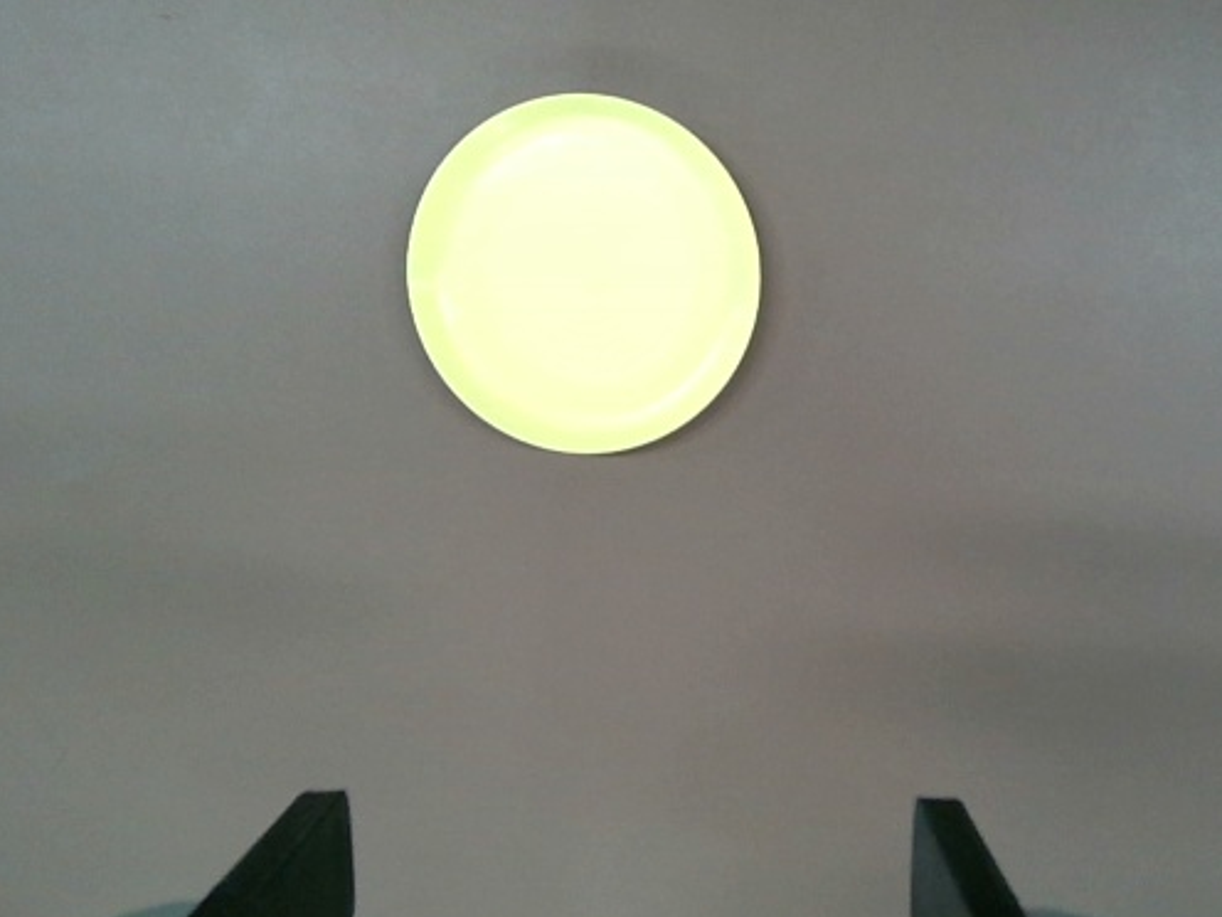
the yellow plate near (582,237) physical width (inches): 7.3
